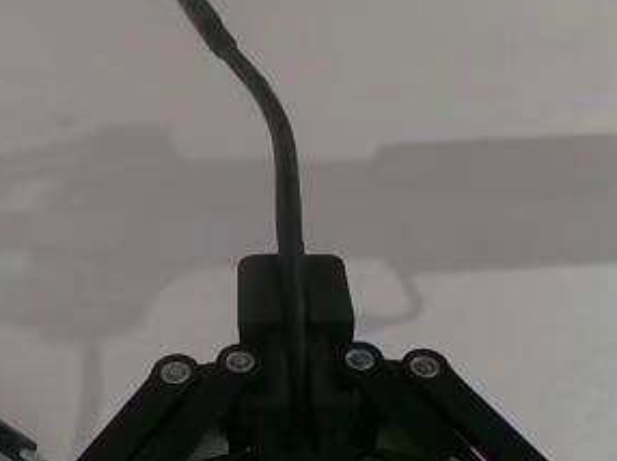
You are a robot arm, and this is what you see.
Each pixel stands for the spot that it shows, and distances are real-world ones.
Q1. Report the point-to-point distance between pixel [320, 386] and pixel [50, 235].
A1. 17.9 centimeters

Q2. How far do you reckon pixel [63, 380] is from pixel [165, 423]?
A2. 13.1 centimeters

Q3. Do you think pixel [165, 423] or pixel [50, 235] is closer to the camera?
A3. pixel [165, 423]

